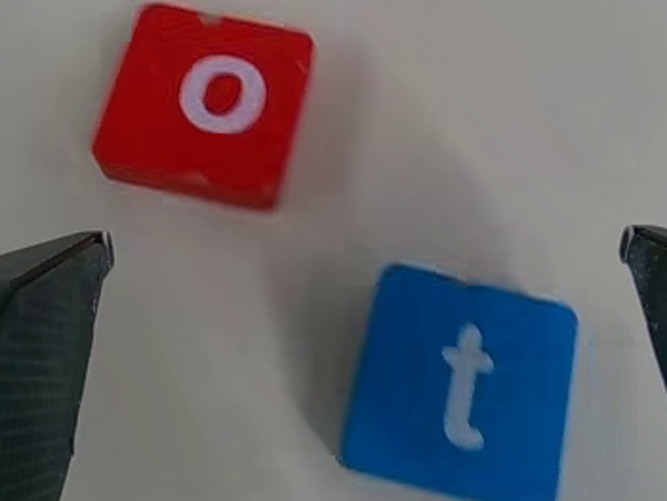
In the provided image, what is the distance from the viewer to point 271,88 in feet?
0.43

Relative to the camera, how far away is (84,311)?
9.5 cm

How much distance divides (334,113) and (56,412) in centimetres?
8.3

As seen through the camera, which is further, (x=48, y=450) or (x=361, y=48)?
(x=361, y=48)

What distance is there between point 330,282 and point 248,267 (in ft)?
0.05

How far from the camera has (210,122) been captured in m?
0.13

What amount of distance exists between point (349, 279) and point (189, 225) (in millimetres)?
31

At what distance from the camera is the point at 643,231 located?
101mm

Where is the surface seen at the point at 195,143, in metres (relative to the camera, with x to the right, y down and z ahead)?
(-0.024, -0.018, 0.129)

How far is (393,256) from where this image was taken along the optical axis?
0.454ft

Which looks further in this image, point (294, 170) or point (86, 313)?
point (294, 170)

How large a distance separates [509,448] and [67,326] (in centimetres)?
6.5

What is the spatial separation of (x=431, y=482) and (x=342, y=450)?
0.046 feet

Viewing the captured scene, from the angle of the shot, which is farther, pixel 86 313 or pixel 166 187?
pixel 166 187

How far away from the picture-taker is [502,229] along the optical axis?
0.461 feet

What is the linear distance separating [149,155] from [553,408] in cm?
7.7

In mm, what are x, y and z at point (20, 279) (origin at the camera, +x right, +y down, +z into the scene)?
(-32, 3, 78)

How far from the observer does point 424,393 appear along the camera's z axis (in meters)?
0.12

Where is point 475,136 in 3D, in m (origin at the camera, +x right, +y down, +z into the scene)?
(0.028, -0.023, 0.147)

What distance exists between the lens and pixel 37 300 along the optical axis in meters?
0.08

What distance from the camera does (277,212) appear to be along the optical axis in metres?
0.14
